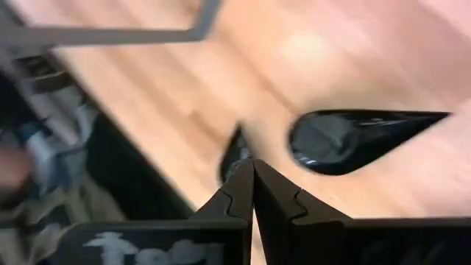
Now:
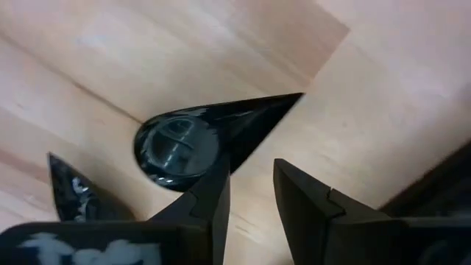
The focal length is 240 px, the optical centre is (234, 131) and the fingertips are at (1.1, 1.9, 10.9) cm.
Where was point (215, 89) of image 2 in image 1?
[363, 99]
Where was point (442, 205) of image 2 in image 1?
out of view
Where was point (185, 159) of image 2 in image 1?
[327, 148]
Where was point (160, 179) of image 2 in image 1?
[302, 159]
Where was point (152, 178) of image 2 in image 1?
[297, 156]
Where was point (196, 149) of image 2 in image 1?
[337, 143]
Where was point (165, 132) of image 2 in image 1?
[314, 125]
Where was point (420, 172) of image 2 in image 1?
out of view
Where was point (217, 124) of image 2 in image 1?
[357, 126]
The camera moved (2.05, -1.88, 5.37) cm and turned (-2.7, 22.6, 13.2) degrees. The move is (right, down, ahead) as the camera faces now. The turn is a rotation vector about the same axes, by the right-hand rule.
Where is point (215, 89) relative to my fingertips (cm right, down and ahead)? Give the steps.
In image 1: (363, 99)
Lens distortion: small
Without the rotation = (363, 99) rotated by (2.7, -22.6, -13.2) degrees = (249, 76)
Disparity in x = 249 - 215 = 34 px
Pixels from centre = 249 - 234 = 15 px
Depth = (focal length * move right - pixels from centre * move ahead) / disparity = (240 * 2.05 - 15 * 5.37) / 34 = (492 - 80.55) / 34 = 411.45 / 34 = 12.1 cm
Right of the camera = (x - centre x) * depth / focal length = (215 - 234) * 12.1 / 240 = -1.0 cm
Down from the camera = (y - centre y) * depth / focal length = (89 - 131) * 12.1 / 240 = -2.1 cm
Offset = (right, down, depth) - fingertips = (-1.0, -2.1, 12.1) - (1.1, 1.9, 10.9) = (-2.1, -4.0, 1.2) cm
Between the fingers? no
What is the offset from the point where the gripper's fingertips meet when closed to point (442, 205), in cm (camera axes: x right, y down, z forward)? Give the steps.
In image 1: out of view, so can't triangulate
Depth by eye: about 11.5 cm
Right of the camera = (x - centre x) * depth / focal length = (442 - 234) * 11.5 / 240 = 10.0 cm
Down from the camera = (y - centre y) * depth / focal length = (205 - 131) * 11.5 / 240 = 3.5 cm
Offset = (right, down, depth) - fingertips = (10.0, 3.5, 11.5) - (1.1, 1.9, 10.9) = (8.9, 1.6, 0.6) cm
Between the fingers? no
